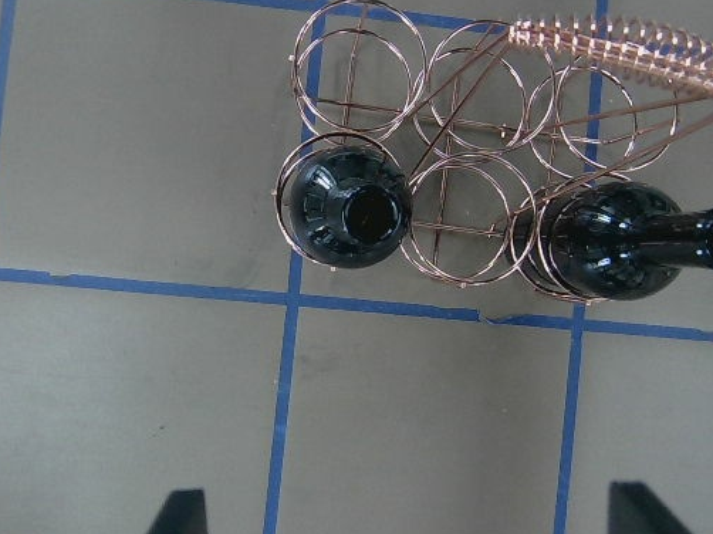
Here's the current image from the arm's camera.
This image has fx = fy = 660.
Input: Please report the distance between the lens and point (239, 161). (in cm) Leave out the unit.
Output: 53.0
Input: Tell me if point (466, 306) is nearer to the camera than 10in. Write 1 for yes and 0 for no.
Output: 0
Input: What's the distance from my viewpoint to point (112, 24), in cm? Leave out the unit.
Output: 52.1
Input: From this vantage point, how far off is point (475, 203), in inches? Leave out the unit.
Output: 21.5
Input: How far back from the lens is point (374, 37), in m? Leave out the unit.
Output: 0.540
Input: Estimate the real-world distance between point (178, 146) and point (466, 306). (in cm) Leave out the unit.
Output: 26.7
